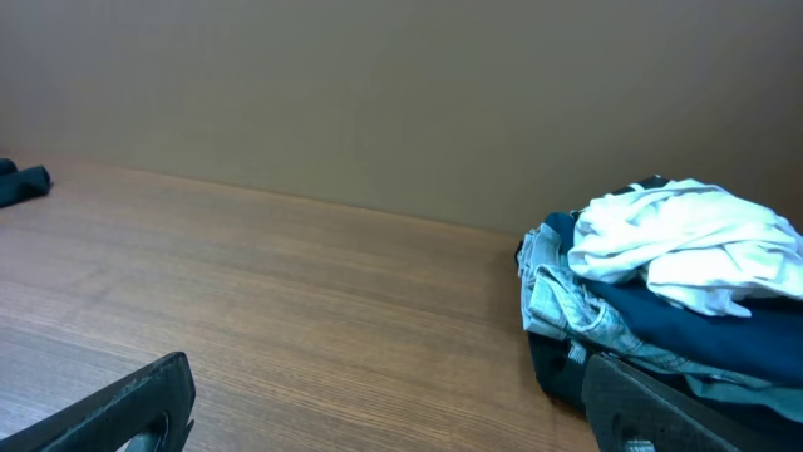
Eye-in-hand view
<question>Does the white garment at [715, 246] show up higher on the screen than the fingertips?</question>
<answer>yes</answer>
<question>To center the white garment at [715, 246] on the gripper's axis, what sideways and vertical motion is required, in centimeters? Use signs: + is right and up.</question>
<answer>+26.0, -8.2</answer>
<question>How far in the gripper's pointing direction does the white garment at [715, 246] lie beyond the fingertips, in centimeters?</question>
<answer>22.4</answer>
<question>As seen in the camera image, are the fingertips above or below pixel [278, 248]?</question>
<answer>below</answer>
